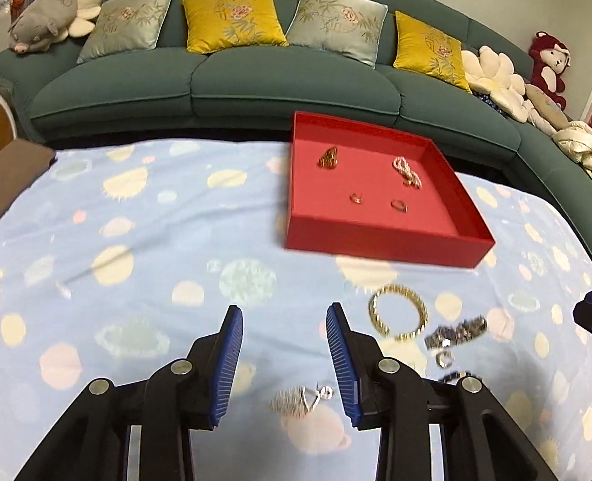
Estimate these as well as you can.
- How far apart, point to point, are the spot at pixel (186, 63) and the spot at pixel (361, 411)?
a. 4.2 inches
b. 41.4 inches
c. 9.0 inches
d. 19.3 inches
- b
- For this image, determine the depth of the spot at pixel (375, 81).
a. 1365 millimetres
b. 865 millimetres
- b
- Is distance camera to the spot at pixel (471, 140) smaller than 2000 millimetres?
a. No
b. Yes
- b
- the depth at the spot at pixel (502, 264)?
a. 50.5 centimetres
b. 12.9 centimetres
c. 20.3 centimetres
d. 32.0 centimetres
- d
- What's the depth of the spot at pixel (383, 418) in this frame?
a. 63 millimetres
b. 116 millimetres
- a
